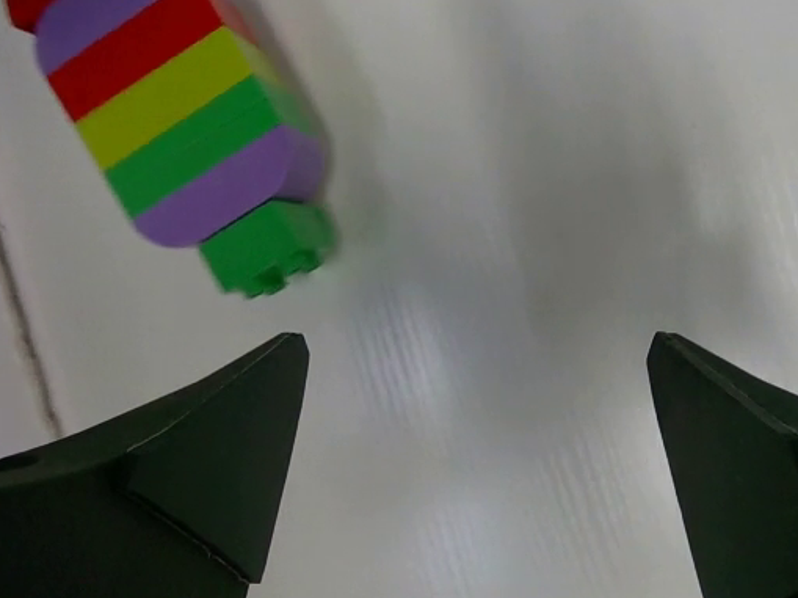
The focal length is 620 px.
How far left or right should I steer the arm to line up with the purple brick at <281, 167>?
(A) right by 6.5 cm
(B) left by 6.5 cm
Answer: B
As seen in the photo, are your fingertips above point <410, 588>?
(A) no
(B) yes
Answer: B
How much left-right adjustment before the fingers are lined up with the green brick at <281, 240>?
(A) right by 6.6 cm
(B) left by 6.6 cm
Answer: B
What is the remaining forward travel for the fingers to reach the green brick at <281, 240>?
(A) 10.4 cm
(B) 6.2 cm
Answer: B
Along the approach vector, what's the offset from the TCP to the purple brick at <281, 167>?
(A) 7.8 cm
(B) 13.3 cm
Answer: A
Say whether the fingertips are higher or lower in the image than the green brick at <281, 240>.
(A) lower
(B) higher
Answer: A
